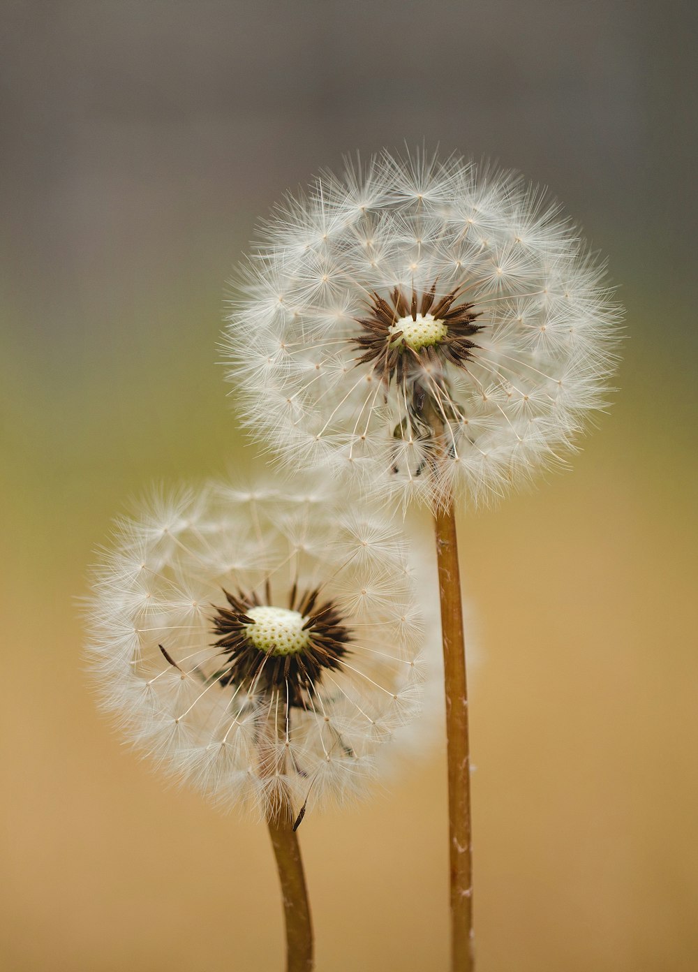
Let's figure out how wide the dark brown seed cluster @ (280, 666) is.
About 1.5 centimetres
